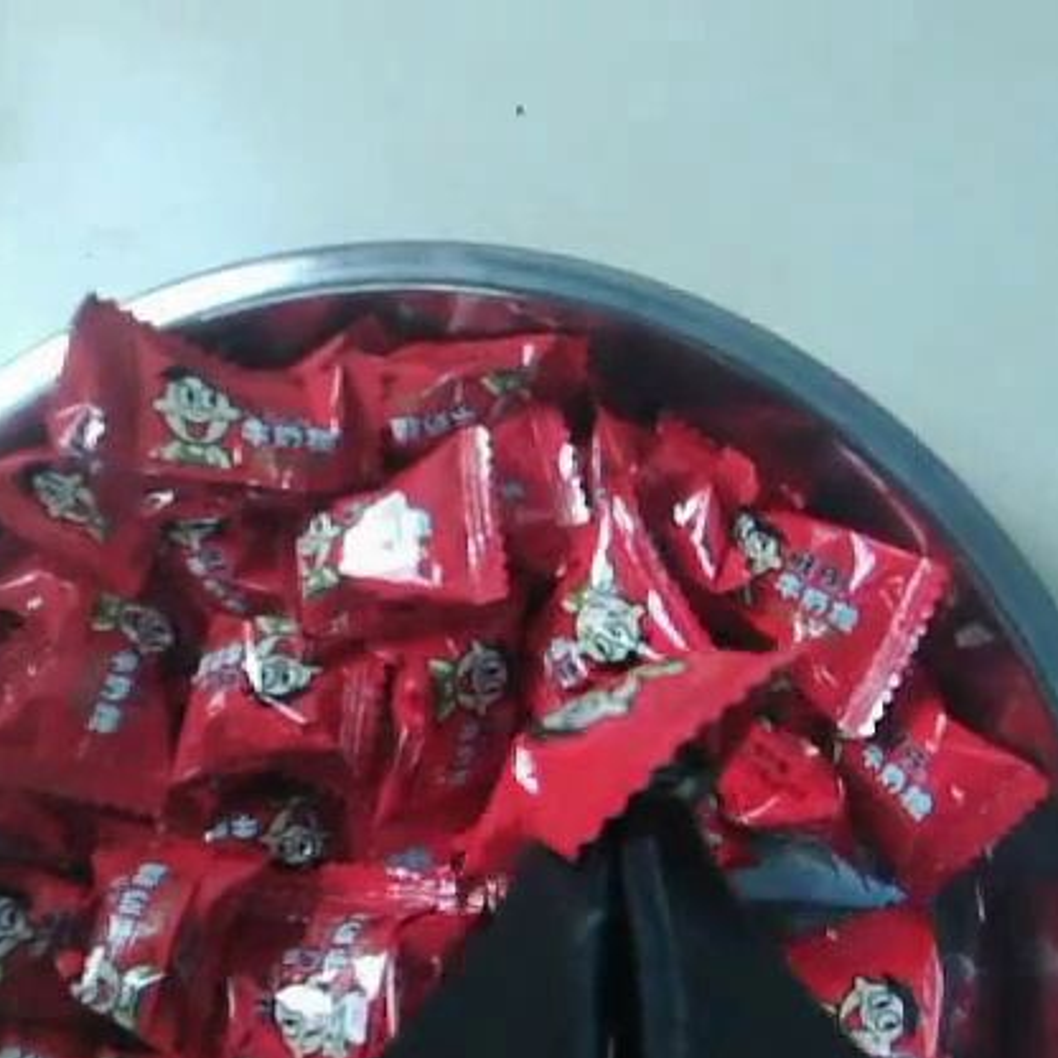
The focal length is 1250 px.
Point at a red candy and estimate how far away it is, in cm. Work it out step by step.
Pixel: (937, 789)
Opposite edges: (881, 732), (987, 848)
Span in the image = sqrt((987 - 881)^2 + (848 - 732)^2) = 157 px
True span ≈ 2.4 cm
Depth = focal length * true span / span in the image = 1250 * 2.4 / 157 = 19.1 cm
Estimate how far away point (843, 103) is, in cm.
24.3
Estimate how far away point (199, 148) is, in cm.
25.3
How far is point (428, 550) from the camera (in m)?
0.195
